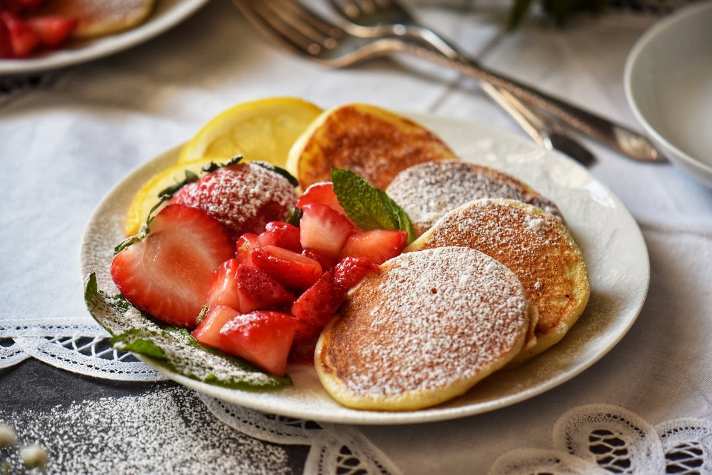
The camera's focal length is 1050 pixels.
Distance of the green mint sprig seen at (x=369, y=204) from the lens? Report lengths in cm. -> Approximately 38.3 centimetres.
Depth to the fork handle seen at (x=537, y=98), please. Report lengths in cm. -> Approximately 50.3 centimetres.
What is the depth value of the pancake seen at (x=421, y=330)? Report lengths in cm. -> Approximately 34.0 centimetres.
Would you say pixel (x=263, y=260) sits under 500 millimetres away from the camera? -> Yes.
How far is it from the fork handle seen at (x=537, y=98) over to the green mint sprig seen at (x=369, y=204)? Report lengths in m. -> Approximately 0.155 metres.
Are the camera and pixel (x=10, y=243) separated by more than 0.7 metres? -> No.
